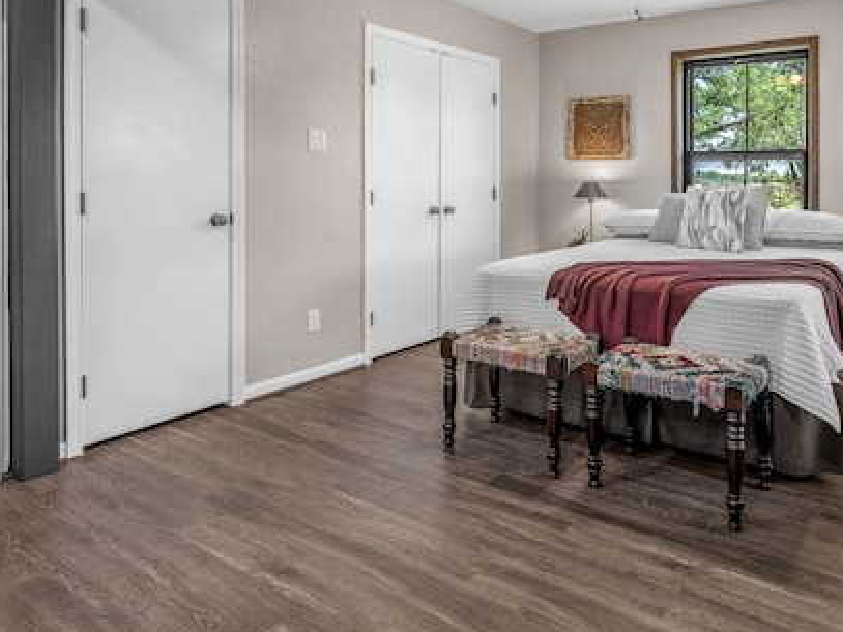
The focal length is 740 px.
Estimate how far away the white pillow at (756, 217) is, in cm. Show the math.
Endpoints: (758, 185), (754, 250)
True size ≈ 37.5 cm
Apparent size = √((758 - 754)² + (250 - 185)²) = 65 px
Distance from the camera = focal length × true size / apparent size = 740 × 37.5 / 65 = 426.9 cm
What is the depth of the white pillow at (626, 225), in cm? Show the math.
Endpoints: (602, 222), (654, 222)
True size ≈ 35.0 cm
Apparent size = 654 - 602 = 52 px
Distance from the camera = focal length × true size / apparent size = 740 × 35.0 / 52 = 498.1 cm
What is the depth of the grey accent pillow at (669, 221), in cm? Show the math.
Endpoints: (672, 192), (662, 243)
True size ≈ 32.5 cm
Apparent size = √((672 - 662)² + (243 - 192)²) = 52 px
Distance from the camera = focal length × true size / apparent size = 740 × 32.5 / 52 = 462.5 cm
